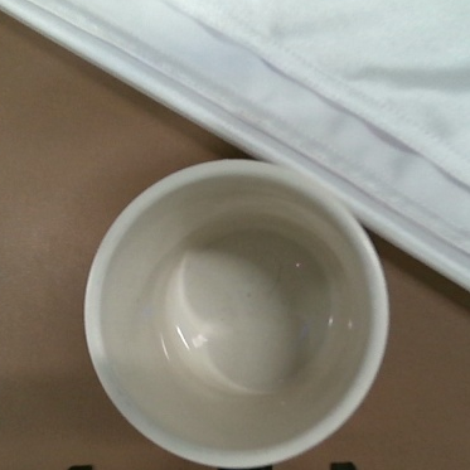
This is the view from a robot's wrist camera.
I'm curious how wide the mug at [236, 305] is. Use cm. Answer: 10.3
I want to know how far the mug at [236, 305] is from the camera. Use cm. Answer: 21.8
